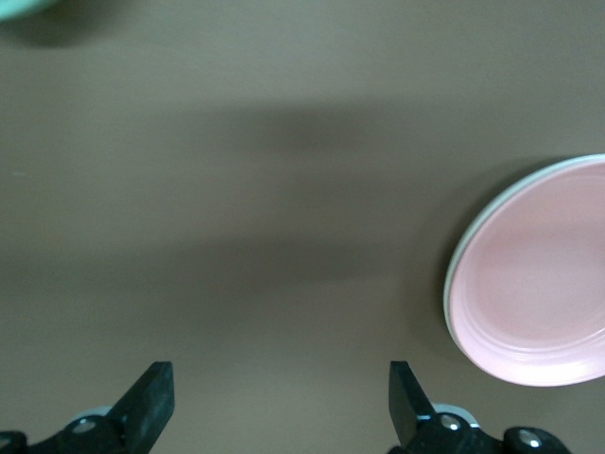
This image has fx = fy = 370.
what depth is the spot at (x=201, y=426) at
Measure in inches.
13.9 in.
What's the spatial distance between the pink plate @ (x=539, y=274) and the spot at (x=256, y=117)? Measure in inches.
10.2 in.
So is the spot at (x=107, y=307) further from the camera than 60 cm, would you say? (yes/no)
No.
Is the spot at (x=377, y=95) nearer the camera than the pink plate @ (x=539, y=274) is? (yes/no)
Yes.
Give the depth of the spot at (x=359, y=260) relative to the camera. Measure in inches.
11.5 in.
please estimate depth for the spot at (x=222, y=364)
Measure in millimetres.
325 mm.
